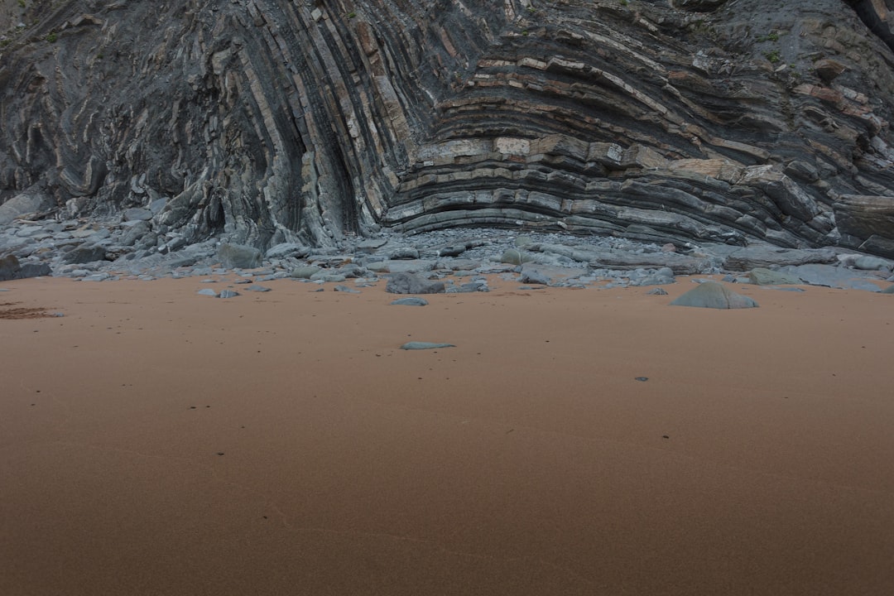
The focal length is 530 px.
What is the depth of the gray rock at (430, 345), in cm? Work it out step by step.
Opposite edges: (400, 347), (455, 345)
Real span ≈ 31.0 cm
Span in pixels = √((455 − 400)² + (347 − 345)²) = 55 px
Depth = focal length × real span / span in pixels = 530 × 31.0 / 55 = 298.7 cm
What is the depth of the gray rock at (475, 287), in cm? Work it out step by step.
Opposite edges: (457, 289), (489, 288)
Real span ≈ 35.6 cm
Span in pixels = √((489 − 457)² + (289 − 288)²) = 32 px
Depth = focal length × real span / span in pixels = 530 × 35.6 / 32 = 589.6 cm
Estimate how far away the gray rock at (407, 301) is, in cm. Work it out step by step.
Opposite edges: (391, 302), (428, 303)
Real span ≈ 33.3 cm
Span in pixels = √((428 − 391)² + (303 − 302)²) = 37 px
Depth = focal length × real span / span in pixels = 530 × 33.3 / 37 = 477.0 cm
